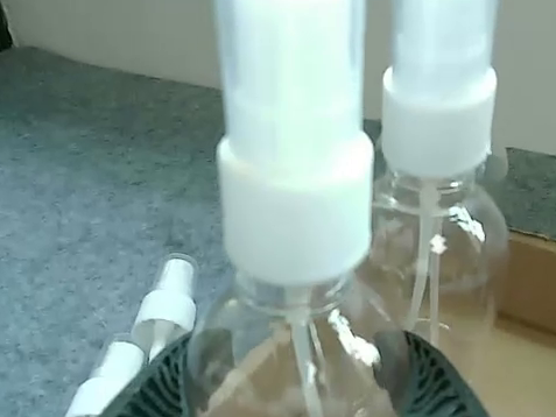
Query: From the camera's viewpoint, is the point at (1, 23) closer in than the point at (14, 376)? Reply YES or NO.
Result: NO
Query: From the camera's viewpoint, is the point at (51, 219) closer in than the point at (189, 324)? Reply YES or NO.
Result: NO
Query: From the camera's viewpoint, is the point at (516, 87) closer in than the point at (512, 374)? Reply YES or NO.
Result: NO
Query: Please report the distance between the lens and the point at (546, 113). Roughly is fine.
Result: 33 cm
